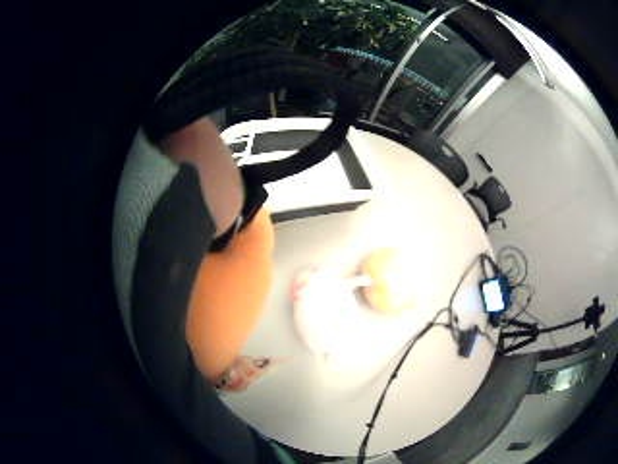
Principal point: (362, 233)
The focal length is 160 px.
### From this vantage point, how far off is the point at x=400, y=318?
33.4 centimeters

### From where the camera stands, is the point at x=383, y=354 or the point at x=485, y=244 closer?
The point at x=383, y=354

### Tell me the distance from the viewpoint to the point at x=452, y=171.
70.6 centimeters

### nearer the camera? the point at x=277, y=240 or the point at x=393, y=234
The point at x=277, y=240

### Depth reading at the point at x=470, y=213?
66.8 centimeters

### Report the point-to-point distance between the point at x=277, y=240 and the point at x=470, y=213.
81.6 centimeters

